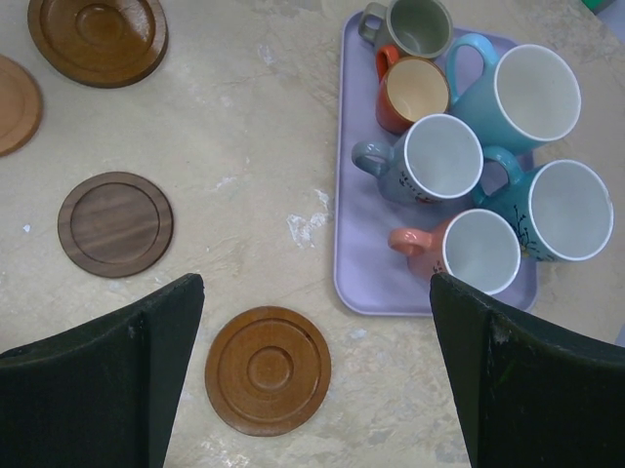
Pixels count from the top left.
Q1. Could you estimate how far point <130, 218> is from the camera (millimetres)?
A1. 323 mm

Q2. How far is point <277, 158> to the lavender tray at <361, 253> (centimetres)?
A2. 12.1 cm

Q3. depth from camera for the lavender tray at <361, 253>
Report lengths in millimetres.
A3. 368 mm

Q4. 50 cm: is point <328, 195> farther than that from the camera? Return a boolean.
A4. false

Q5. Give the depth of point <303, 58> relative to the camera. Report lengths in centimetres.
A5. 38.0 cm

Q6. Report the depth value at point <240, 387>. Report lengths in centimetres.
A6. 32.4 cm

